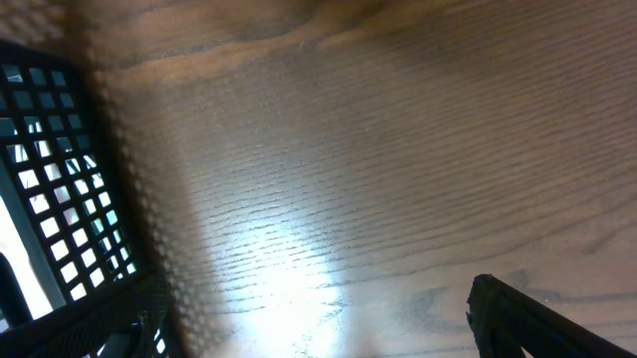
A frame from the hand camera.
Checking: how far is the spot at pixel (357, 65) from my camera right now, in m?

0.198 meters

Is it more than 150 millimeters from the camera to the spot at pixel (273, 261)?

yes

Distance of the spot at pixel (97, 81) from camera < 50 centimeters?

yes

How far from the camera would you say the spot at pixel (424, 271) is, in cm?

23.0 centimeters

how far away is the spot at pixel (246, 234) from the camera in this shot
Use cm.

22.6 centimeters

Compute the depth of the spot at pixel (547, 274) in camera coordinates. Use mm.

228 millimeters

